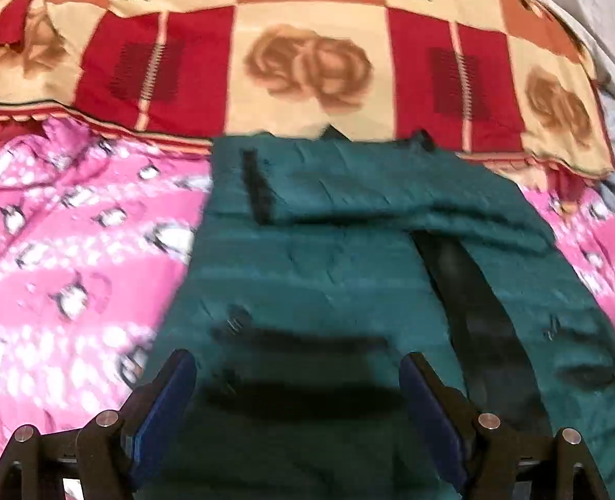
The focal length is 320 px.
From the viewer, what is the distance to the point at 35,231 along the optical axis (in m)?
0.308

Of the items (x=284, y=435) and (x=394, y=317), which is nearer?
(x=284, y=435)

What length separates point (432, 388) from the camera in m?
0.083

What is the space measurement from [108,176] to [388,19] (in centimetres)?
54.8

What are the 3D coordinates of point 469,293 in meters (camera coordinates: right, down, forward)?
(0.129, 0.032, 0.230)

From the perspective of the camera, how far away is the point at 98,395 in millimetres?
160

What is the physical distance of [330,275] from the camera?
0.769ft

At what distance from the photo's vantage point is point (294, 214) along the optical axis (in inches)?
10.37

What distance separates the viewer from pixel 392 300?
8.61 inches

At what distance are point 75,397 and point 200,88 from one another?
0.472 m

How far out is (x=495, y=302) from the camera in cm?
22.8

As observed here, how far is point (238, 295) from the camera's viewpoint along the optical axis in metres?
0.209

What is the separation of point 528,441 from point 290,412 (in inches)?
4.81

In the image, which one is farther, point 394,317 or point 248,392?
point 394,317

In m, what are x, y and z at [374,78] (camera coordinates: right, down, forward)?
(0.111, -0.286, 0.469)

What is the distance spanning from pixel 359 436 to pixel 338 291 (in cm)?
10.4

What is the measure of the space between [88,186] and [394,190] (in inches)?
17.17

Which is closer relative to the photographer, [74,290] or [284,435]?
[284,435]

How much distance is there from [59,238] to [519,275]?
510 mm

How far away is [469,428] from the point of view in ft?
0.211

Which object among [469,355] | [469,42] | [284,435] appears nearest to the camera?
[284,435]

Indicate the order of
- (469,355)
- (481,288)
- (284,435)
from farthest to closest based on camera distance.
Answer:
(481,288), (469,355), (284,435)

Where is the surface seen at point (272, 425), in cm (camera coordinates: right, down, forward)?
(-1.7, 8.9, 14.5)
